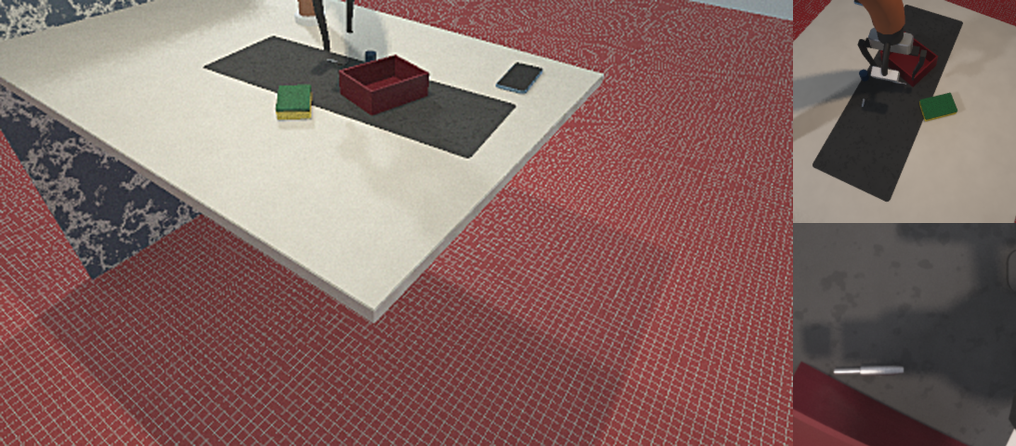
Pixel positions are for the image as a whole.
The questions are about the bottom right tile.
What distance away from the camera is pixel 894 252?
7.02 inches

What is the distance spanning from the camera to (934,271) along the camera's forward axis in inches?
7.25

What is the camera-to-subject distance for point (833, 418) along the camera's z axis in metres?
0.164

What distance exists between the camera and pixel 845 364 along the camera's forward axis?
0.656 ft

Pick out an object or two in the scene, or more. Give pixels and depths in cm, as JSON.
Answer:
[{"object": "plug", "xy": [872, 370], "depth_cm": 19.5}]

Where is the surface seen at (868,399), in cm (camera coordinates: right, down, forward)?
(-2.5, 4.5, 20.6)

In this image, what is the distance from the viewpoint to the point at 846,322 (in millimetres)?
190

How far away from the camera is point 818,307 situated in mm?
186

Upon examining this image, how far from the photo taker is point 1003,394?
0.218 meters

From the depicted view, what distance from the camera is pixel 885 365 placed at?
0.198m
